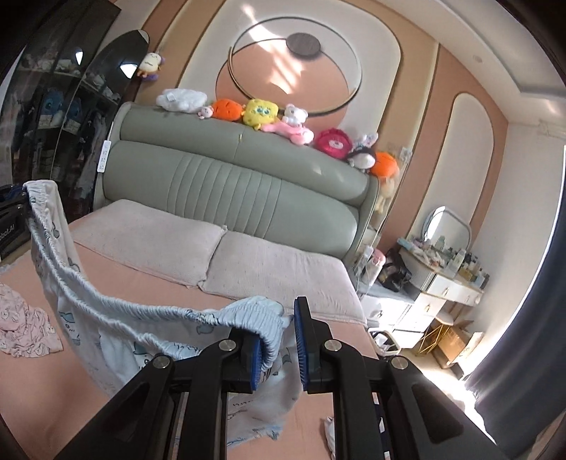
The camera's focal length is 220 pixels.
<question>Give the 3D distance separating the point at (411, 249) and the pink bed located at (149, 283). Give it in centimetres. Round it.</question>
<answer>147 centimetres</answer>
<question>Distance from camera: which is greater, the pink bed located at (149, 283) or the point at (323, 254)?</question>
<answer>the point at (323, 254)</answer>
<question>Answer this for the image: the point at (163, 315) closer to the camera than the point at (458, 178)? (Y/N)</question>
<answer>Y</answer>
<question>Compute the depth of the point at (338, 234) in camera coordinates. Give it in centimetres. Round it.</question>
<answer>121 centimetres</answer>
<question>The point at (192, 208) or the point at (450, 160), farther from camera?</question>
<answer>the point at (450, 160)</answer>
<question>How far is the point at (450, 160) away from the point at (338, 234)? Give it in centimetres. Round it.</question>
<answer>114 centimetres</answer>
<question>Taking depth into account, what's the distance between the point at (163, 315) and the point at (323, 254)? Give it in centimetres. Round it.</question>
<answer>117 centimetres</answer>
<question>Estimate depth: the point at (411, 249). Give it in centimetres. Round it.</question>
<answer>128 centimetres</answer>
